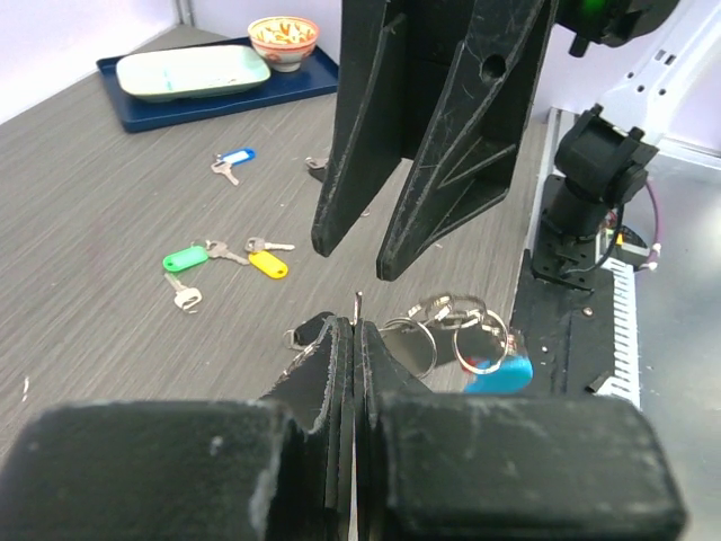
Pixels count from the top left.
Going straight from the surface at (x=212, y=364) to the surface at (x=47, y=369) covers 13.7 centimetres.
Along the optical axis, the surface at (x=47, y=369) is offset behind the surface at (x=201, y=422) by 34.2 centimetres.
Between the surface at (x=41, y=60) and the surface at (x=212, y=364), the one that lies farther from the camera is the surface at (x=41, y=60).
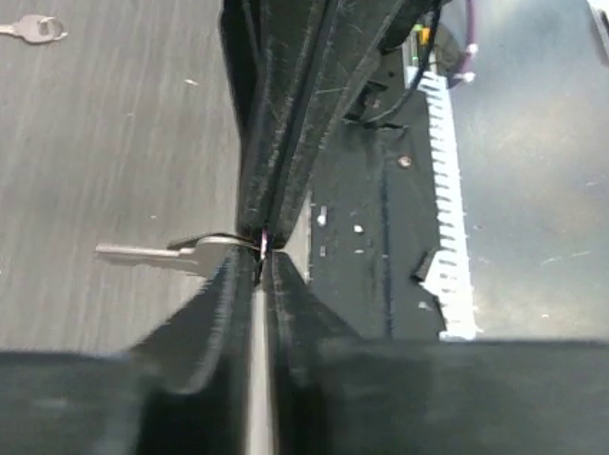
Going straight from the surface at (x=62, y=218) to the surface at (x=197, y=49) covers 16.7 centimetres.
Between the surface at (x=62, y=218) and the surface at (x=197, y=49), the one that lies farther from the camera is the surface at (x=197, y=49).
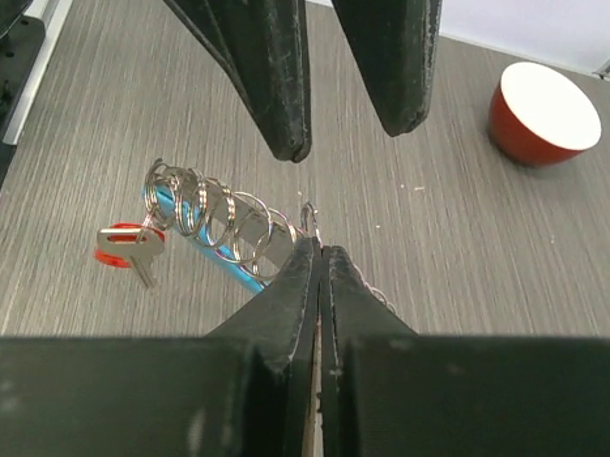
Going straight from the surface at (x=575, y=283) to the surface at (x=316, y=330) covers 45.5 centimetres.
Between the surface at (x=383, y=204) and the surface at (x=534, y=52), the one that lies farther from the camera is the surface at (x=534, y=52).
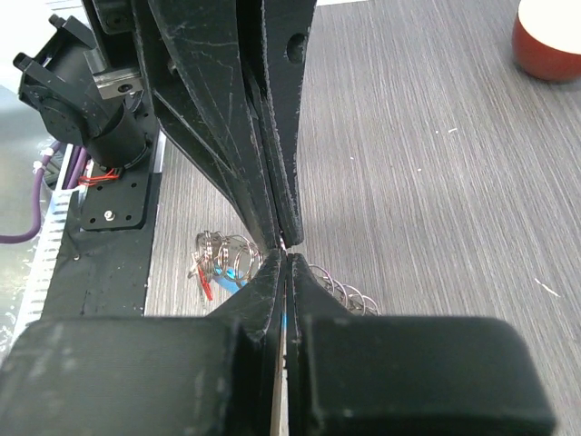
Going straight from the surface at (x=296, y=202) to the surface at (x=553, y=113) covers 40.2 centimetres.
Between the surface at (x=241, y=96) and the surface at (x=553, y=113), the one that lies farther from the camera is the surface at (x=553, y=113).
